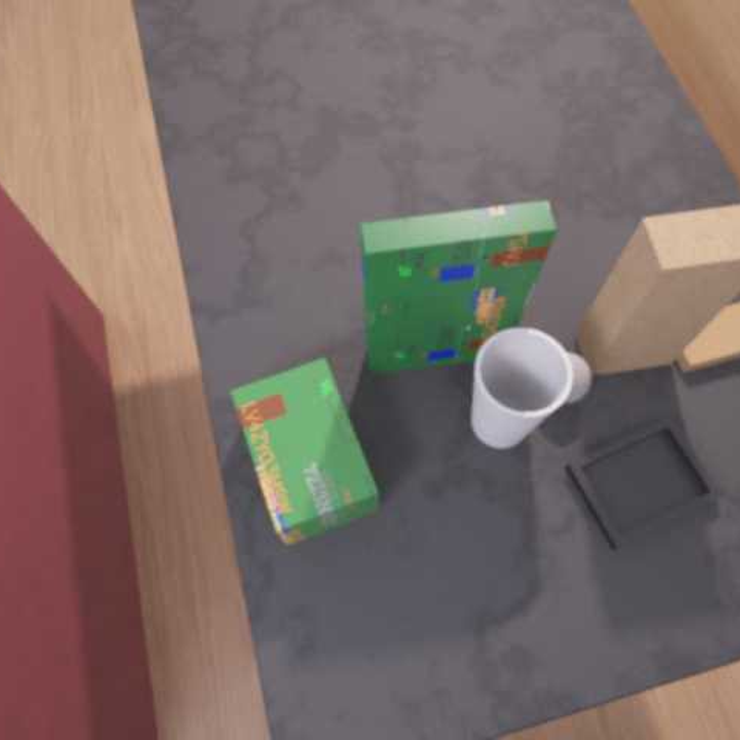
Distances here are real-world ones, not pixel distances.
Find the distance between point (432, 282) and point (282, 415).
15 cm
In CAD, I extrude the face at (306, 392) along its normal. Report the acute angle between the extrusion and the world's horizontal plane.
90 deg
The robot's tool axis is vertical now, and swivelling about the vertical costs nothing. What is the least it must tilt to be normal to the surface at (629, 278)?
90 deg
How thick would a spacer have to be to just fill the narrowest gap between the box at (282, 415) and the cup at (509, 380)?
9 cm
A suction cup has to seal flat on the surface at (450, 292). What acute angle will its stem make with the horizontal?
0 deg
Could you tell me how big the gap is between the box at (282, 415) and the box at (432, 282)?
4 cm
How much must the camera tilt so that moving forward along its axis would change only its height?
24 deg
